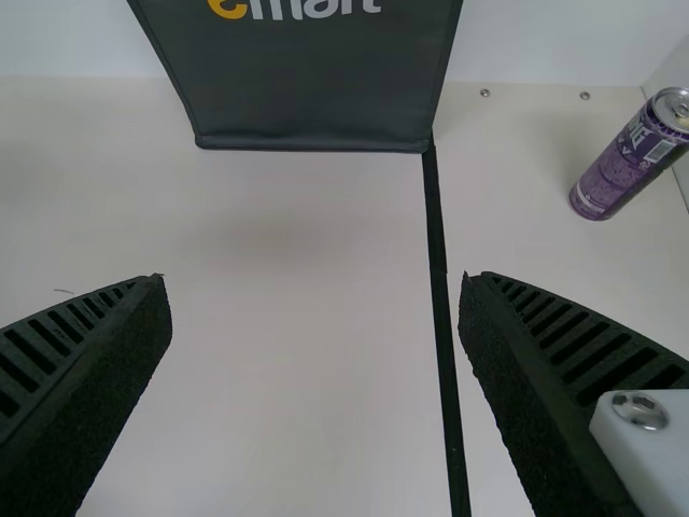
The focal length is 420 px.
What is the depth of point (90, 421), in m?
0.077
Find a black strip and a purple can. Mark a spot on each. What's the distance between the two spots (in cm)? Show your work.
Black strip: at (458, 479), depth ~ 38.1 cm
Purple can: at (651, 142), depth ~ 38.2 cm
Difference across the image ~ 35.4 cm
Depth difference = 38.2 - 38.1 = 0.1 cm
Total distance = sqrt(difference across the image**2 + depth difference**2) = sqrt(35.4**2 + 0.1**2) = 35.4 cm
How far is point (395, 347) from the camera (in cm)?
43.1
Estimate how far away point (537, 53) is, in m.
0.550
